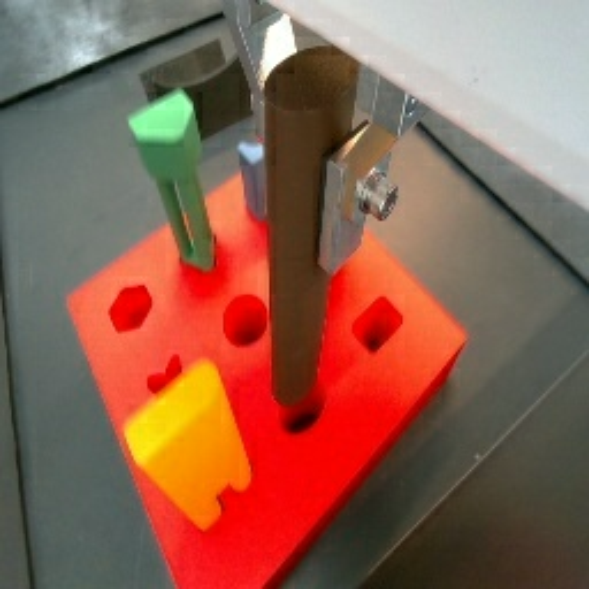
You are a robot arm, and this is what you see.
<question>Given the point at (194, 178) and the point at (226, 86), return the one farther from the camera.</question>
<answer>point at (226, 86)</answer>
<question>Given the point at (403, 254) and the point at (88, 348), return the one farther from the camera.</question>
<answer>point at (403, 254)</answer>
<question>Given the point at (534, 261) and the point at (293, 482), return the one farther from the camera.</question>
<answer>point at (534, 261)</answer>
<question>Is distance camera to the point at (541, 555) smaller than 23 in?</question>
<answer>Yes</answer>
